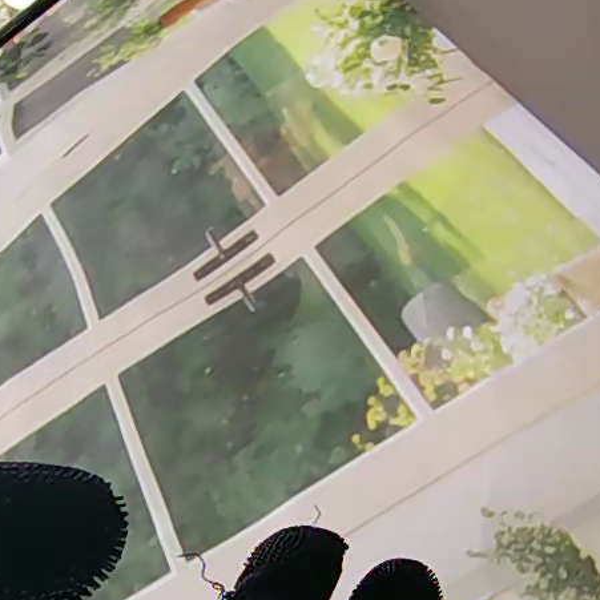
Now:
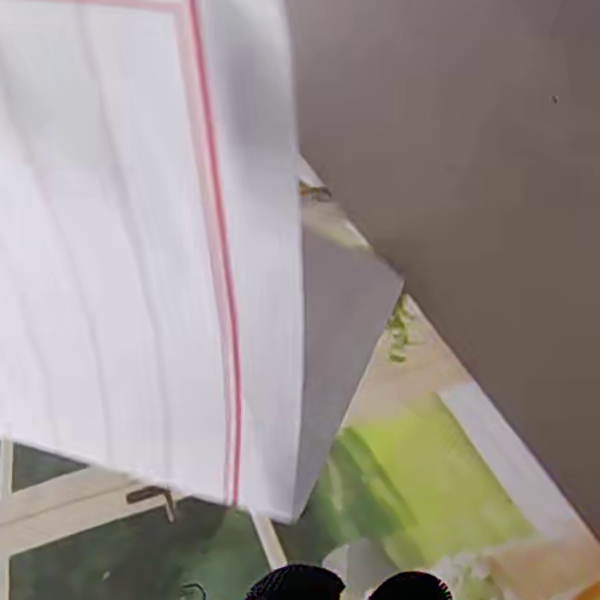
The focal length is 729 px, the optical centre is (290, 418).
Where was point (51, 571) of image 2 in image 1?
[158, 378]
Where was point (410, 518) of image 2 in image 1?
[475, 254]
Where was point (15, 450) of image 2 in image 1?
[90, 284]
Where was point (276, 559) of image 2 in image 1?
[359, 325]
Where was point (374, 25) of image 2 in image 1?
out of view
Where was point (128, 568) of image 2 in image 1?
[226, 359]
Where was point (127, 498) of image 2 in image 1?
[206, 299]
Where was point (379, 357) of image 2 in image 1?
[416, 102]
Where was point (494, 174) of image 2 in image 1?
out of view
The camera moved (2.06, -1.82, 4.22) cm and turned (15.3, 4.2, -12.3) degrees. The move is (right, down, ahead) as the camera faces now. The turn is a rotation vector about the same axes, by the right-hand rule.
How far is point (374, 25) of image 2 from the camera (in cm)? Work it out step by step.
Same point in image 1: out of view, so can't triangulate
Depth ≈ 49.1 cm
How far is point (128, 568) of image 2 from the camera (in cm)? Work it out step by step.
Same point in image 1: (226, 359)
Lens distortion: small
Corrected for the turn = (226, 359) rotated by (-15.3, -4.2, 12.3) degrees = (164, 536)
Disparity in x = 164 − 128 = 36 px
Pixels from centre = 164 − 290 = -126 px
Depth = (focal length × move right − pixels from centre × move ahead) / disparity = (729 × 2.06 − (-126) × 4.22) / 36 = (1501.74 − (-531.72)) / 36 = 2033.46 / 36 = 56.5 cm
